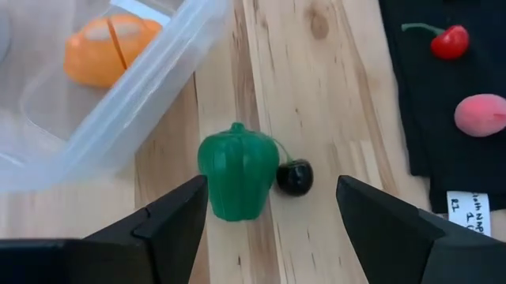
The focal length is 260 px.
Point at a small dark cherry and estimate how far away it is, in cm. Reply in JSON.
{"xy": [294, 177], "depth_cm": 16.7}
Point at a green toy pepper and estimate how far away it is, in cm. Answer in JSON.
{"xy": [238, 181], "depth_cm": 14.1}
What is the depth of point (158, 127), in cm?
18.3
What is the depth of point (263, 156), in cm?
14.5
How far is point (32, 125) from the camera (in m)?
0.169
